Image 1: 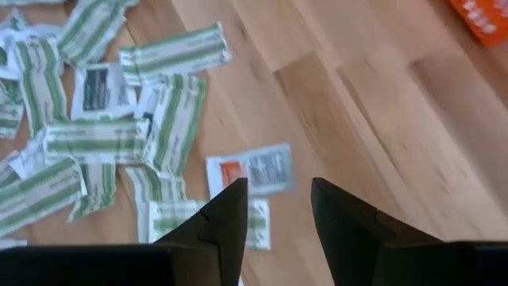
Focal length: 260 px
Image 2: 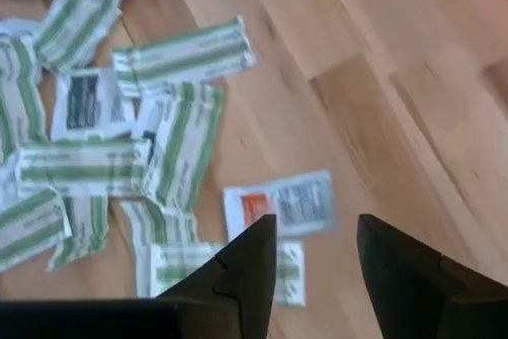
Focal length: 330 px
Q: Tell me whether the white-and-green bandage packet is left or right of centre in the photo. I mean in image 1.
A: Left.
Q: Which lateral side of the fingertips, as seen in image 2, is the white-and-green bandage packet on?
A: Left.
